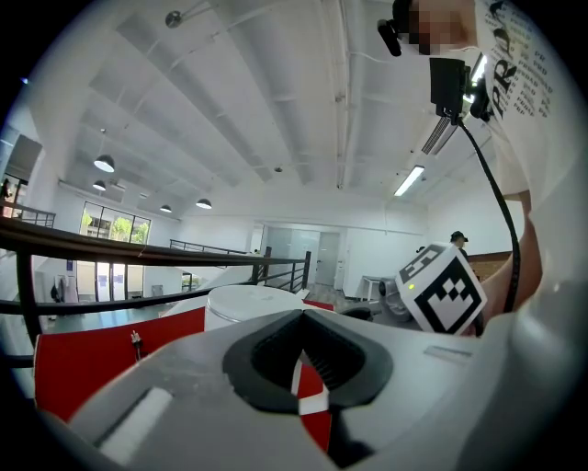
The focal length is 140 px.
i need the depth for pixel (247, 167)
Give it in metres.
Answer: 3.745 metres
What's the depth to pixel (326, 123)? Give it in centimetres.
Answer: 208.8 centimetres
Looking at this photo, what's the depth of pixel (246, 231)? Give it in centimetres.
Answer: 460.5 centimetres
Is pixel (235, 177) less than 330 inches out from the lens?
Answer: yes
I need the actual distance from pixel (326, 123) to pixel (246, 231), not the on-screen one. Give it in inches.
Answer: 152.8 inches
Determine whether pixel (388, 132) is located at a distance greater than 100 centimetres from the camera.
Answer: yes
